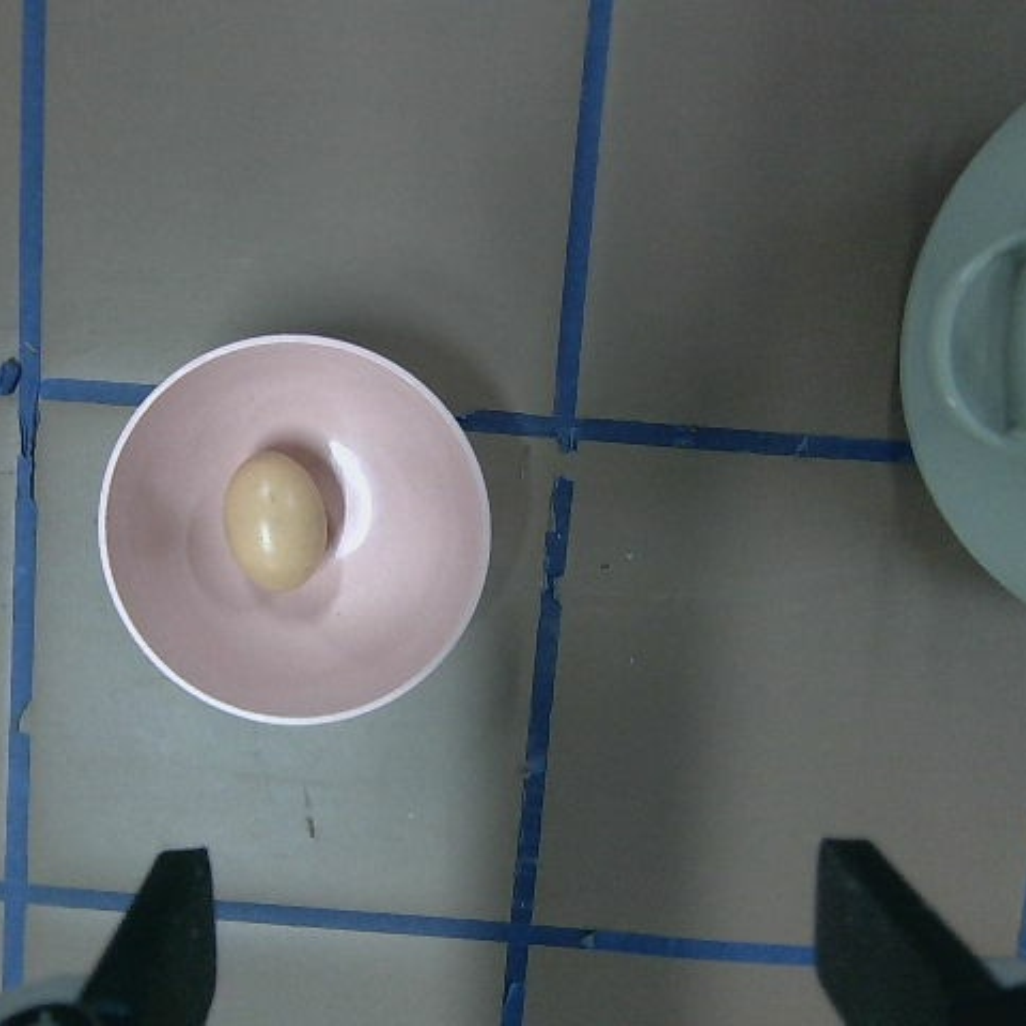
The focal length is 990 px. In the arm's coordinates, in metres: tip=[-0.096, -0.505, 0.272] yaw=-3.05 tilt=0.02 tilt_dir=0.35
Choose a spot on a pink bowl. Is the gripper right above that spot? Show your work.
Pink bowl: at (328, 650)
Spot straight below the gripper: (474, 603)
Gap right in the picture ≈ -0.062 m
Gap up in the picture ≈ -0.029 m
Picture right, in the arm's axes = (cos(yaw), sin(yaw)) = (cos(-3.05), sin(-3.05)) = (-0.996, -0.091)
Picture up, in the arm's axes = (-sin(yaw), cos(yaw)) = (0.091, -0.996)
Move = gap right * picture right + gap up * picture up = -0.062 * (-0.996, -0.091) + (-0.029) * (0.091, -0.996) = (0.059, 0.035) m
Target = tip + move = (-0.096, -0.505) + (0.059, 0.035) = (-0.037, -0.470) m
Distance to move = sqrt(0.059^2 + 0.035^2) = 0.069 m
Lined up (within 0.02 m)? 0.069 >= 0.02, so no
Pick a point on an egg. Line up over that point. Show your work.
Egg: at (276, 507)
Spot straight below the gripper: (474, 603)
Gap right in the picture ≈ -0.079 m
Gap up in the picture ≈ 0.034 m
Picture right, in the arm's axes = (cos(yaw), sin(yaw)) = (cos(-3.05), sin(-3.05)) = (-0.996, -0.091)
Picture up, in the arm's axes = (-sin(yaw), cos(yaw)) = (0.091, -0.996)
Move = gap right * picture right + gap up * picture up = -0.079 * (-0.996, -0.091) + 0.034 * (0.091, -0.996) = (0.082, -0.027) m
Target = tip + move = (-0.096, -0.505) + (0.082, -0.027) = (-0.014, -0.532) m
Distance to move = sqrt(0.082^2 + (-0.027)^2) = 0.086 m
Lined up before moving (within 0.02 m)? 0.086 >= 0.02, so no
